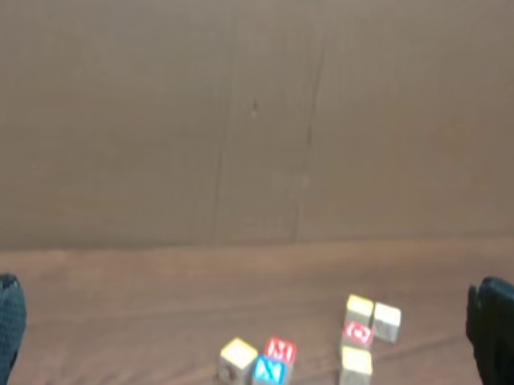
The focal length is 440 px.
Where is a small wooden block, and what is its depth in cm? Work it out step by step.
Location: (389, 316)
Edge pixels: (384, 339), (388, 306)
Apparent size = √((388 − 384)² + (339 − 306)²) = 33 px
Real size ≈ 4.0 cm
Depth = focal length × real size ÷ apparent size = 440 × 4.0 ÷ 33 = 53.3 cm
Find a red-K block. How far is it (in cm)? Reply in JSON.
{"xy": [282, 350], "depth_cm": 46.4}
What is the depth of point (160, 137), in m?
0.660
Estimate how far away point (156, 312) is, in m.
0.547
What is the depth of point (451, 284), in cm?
68.3
